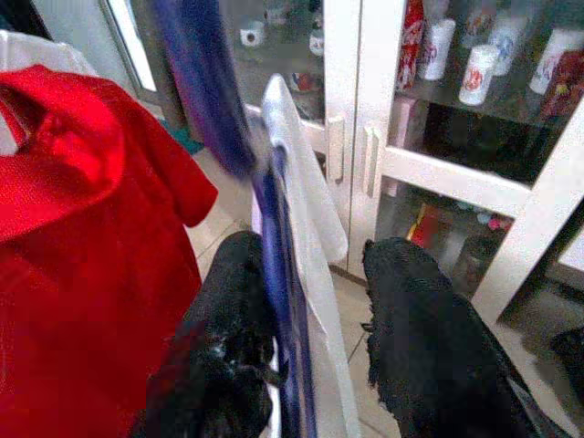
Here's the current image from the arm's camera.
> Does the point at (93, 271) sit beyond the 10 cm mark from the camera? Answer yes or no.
Yes.
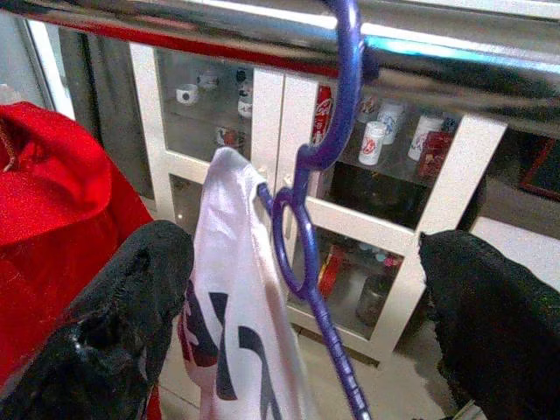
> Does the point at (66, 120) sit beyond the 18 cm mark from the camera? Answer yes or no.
Yes.
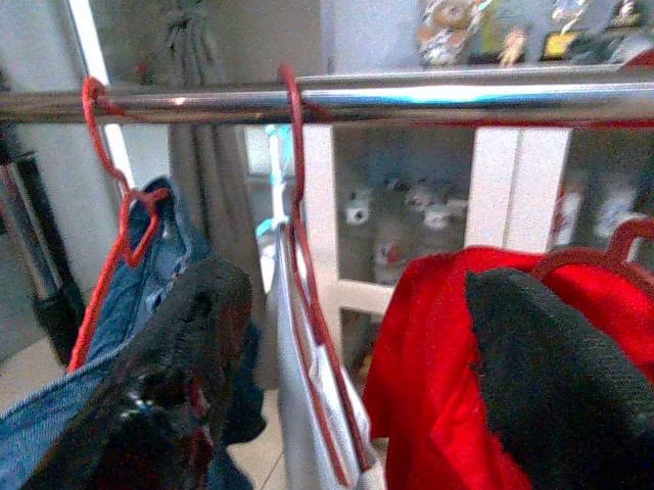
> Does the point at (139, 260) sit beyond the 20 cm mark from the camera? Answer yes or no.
Yes.
